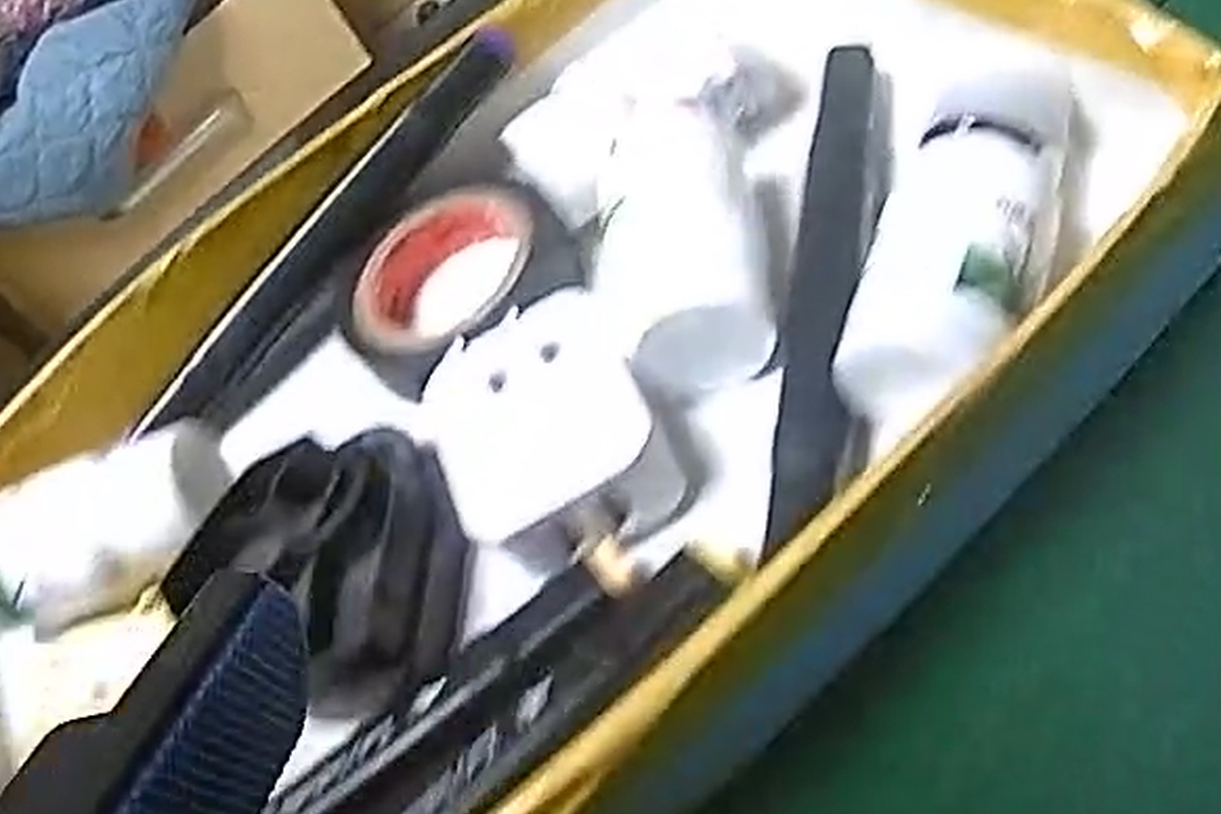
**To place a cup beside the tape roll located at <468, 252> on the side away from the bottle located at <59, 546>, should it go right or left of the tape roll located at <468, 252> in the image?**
Right

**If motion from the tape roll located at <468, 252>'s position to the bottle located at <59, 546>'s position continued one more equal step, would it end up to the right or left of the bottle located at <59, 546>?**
Left

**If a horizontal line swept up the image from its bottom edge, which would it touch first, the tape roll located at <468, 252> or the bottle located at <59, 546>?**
The bottle

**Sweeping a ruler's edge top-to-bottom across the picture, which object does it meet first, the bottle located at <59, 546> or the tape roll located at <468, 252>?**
The tape roll

